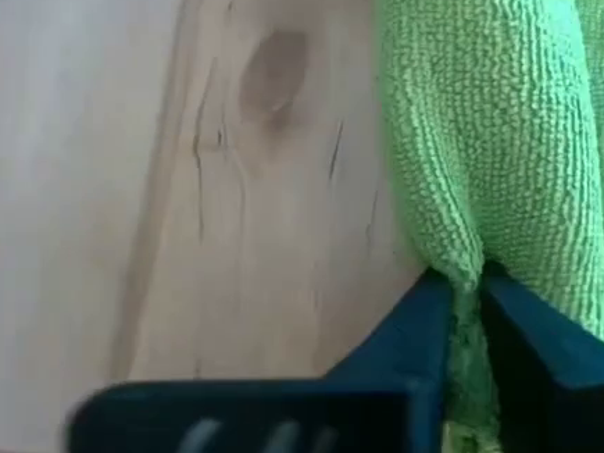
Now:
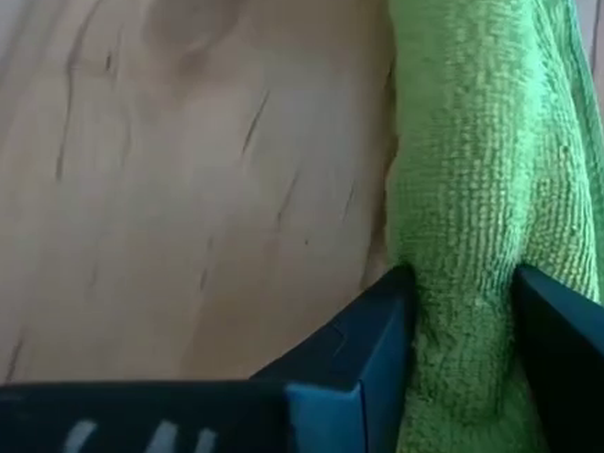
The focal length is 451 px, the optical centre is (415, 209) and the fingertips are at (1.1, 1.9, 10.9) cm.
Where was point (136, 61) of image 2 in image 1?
[238, 131]
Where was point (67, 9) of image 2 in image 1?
[187, 102]
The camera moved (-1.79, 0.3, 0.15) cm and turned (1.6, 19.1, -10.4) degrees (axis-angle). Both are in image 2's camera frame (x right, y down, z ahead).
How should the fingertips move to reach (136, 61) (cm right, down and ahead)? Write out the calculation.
Same point in image 1: (238, 131)
Lens distortion: small
Corrected for the turn = (238, 131) rotated by (-1.6, -19.1, 10.4) degrees = (54, 76)
Shift in x = 54 - 136 = -82 px
Pixels from centre = 54 - 415 = -361 px
Depth = (focal length * move right - pixels from centre * move ahead) / shift = (451 * (-1.79) - (-361) * 0.15) / (-82) = (-807.29 - (-54.15)) / (-82) = -753.14 / (-82) = 9.2 cm
Right of the camera = (x - centre x) * depth / focal length = (136 - 415) * 9.2 / 451 = -5.7 cm
Down from the camera = (y - centre y) * depth / focal length = (61 - 209) * 9.2 / 451 = -3.0 cm
From the fingertips = (right, down, depth) - fingertips = (-5.7, -3.0, 9.2) - (1.1, 1.9, 10.9) = (-6.8, -4.9, -1.7) cm
Between the fingers? no
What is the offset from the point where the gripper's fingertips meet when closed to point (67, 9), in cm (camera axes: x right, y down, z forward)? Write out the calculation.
Same point in image 1: (187, 102)
Lens distortion: small
Corrected for the turn = (187, 102) rotated by (-1.6, -19.1, 10.4) degrees = (-14, 23)
Shift in x = -14 - 67 = -81 px
Pixels from centre = -14 - 415 = -429 px
Depth = (focal length * move right - pixels from centre * move ahead) / shift = (451 * (-1.79) - (-429) * 0.15) / (-81) = (-807.29 - (-64.35)) / (-81) = -742.94 / (-81) = 9.2 cm
Right of the camera = (x - centre x) * depth / focal length = (67 - 415) * 9.2 / 451 = -7.1 cm
Down from the camera = (y - centre y) * depth / focal length = (9 - 209) * 9.2 / 451 = -4.1 cm
From the fingertips = (right, down, depth) - fingertips = (-7.1, -4.1, 9.2) - (1.1, 1.9, 10.9) = (-8.2, -6.0, -1.7) cm
Between the fingers? no
